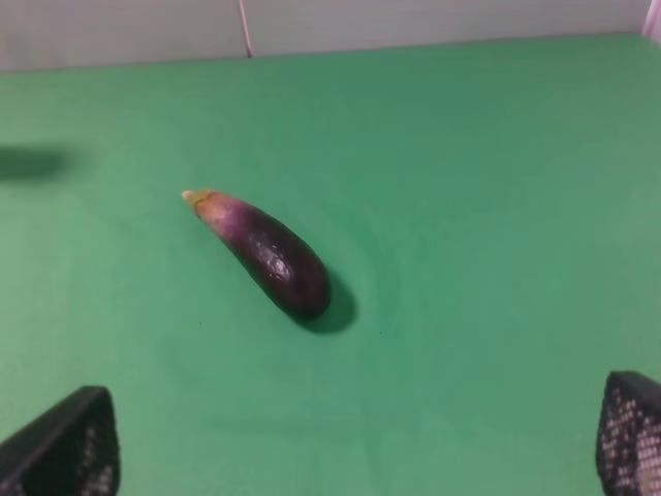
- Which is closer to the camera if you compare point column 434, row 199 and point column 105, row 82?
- point column 434, row 199
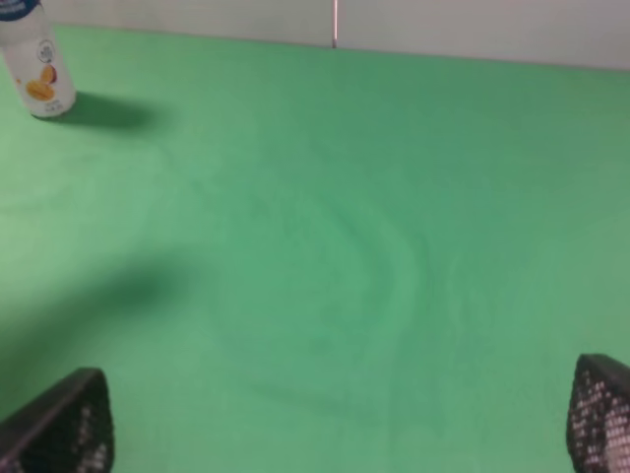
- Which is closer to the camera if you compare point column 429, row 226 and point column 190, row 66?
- point column 429, row 226
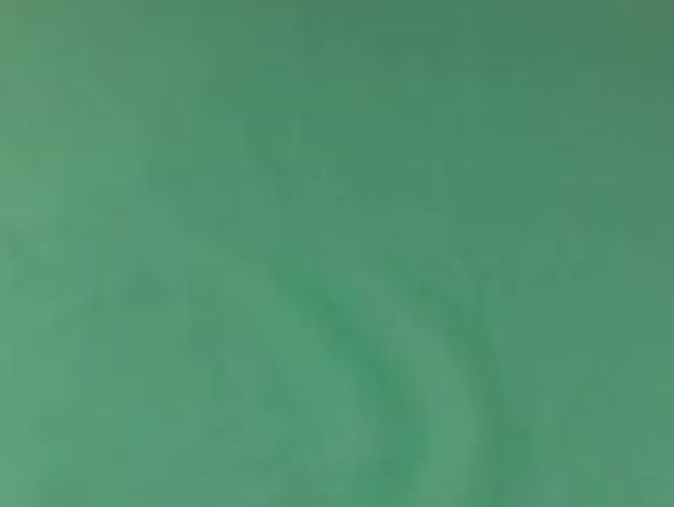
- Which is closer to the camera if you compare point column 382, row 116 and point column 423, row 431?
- point column 423, row 431
